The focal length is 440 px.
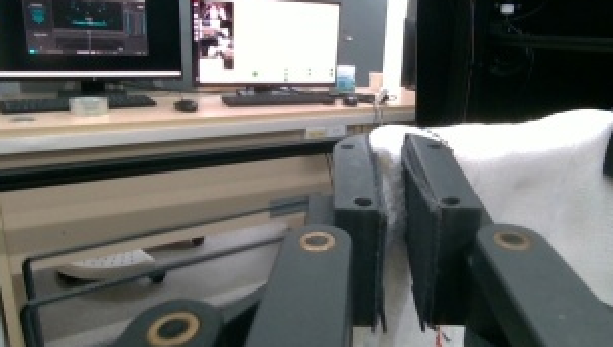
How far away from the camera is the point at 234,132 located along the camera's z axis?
4.737 feet

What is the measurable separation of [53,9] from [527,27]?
5.131ft

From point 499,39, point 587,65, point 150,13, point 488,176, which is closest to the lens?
point 488,176

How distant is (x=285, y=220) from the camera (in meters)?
1.70

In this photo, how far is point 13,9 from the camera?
1.42m

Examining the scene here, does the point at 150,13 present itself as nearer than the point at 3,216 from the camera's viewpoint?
No

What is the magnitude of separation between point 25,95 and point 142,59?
0.38 meters

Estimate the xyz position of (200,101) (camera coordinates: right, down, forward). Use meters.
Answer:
(-0.384, -0.263, 1.624)

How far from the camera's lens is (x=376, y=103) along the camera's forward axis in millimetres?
1768

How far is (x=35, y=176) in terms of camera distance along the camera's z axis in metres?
0.94

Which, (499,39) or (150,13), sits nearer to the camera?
(499,39)

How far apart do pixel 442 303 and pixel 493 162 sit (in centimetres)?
8.6

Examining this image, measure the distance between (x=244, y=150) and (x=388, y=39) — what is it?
4.88 m

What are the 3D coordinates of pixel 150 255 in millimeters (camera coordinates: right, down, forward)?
(-674, 352, 1983)

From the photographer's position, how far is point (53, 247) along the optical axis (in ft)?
4.35

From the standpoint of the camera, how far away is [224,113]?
1.47 metres

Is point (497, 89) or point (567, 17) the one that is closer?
point (567, 17)

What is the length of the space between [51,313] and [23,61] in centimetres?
87.7

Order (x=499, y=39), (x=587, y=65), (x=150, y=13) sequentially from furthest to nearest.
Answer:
(x=150, y=13) → (x=499, y=39) → (x=587, y=65)

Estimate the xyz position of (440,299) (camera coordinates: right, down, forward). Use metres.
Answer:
(0.022, 0.021, 0.073)

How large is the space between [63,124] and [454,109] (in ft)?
3.94

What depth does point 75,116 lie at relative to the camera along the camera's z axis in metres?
1.32

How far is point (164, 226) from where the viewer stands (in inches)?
57.88
